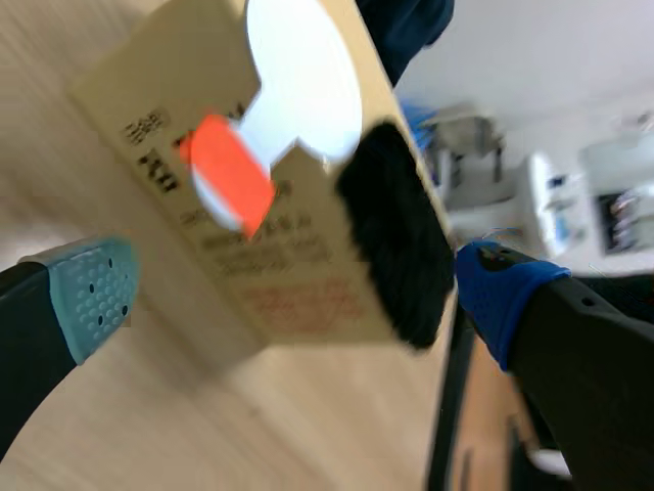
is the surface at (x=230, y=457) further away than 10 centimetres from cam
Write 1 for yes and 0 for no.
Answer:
1
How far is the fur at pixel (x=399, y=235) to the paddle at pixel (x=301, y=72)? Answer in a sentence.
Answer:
It comes to 7.8 centimetres.
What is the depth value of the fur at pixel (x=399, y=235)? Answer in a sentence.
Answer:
The fur at pixel (x=399, y=235) sits about 17.6 centimetres away.
